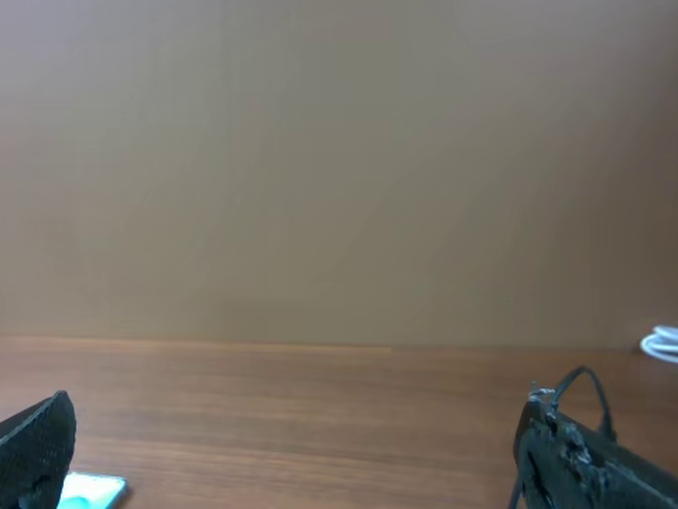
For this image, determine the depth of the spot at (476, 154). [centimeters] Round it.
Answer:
Approximately 58 cm.
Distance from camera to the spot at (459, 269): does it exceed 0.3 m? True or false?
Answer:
True.
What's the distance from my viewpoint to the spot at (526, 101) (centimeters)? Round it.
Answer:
Approximately 56 cm.
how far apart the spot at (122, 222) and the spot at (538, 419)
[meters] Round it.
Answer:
Approximately 0.68 m.
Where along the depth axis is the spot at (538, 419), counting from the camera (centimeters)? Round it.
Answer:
Approximately 9 cm.
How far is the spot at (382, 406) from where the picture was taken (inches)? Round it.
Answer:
Approximately 21 in.
